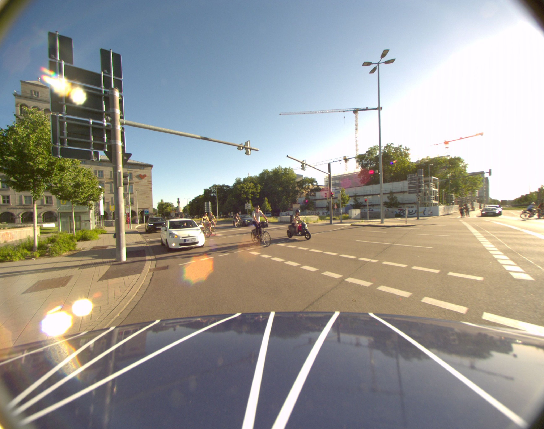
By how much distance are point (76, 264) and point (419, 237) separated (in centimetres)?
1539

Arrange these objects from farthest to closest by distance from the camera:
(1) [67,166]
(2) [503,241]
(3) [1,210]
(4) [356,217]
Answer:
(3) [1,210]
(4) [356,217]
(1) [67,166]
(2) [503,241]

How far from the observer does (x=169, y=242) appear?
8.40 metres

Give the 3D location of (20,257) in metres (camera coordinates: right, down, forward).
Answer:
(-9.86, 1.61, 7.44)

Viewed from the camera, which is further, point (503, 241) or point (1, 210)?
point (1, 210)

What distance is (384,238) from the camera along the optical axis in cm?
1029

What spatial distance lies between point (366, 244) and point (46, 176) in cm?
1462

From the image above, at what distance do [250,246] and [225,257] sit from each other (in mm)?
2148

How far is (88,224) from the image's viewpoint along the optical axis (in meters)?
24.4

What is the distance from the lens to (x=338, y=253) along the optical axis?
7.20m

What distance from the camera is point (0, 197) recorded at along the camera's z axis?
4741 cm

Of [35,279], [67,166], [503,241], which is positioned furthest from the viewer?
[67,166]

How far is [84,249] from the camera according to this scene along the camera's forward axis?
10533mm

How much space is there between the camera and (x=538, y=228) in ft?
14.4

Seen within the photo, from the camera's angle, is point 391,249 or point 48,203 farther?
point 48,203

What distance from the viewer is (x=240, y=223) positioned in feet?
66.4

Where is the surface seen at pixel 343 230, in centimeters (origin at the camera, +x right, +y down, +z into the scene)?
(519, 104, 1418)

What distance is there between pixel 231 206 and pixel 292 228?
234 feet

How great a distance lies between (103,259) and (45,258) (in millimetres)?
2526

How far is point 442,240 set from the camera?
29.5 ft

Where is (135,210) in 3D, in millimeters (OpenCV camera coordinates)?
(-45789, -2169, 63556)

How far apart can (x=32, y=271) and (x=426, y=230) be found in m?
18.9
